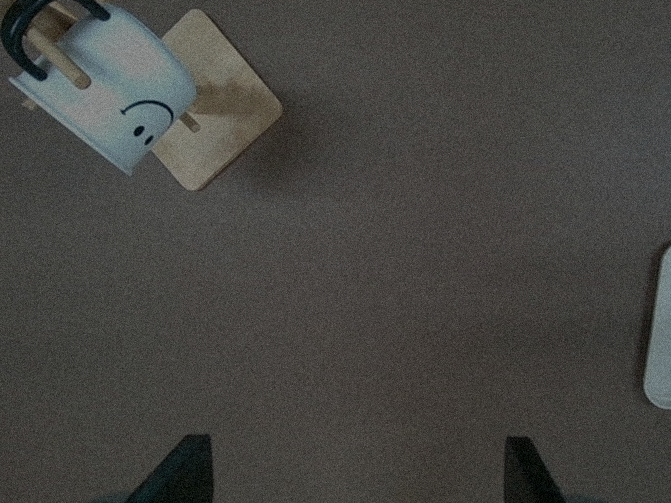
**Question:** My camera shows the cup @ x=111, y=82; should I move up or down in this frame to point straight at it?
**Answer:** up

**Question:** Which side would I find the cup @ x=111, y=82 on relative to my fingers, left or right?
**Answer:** left

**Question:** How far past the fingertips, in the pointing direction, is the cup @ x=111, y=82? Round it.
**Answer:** 18 cm

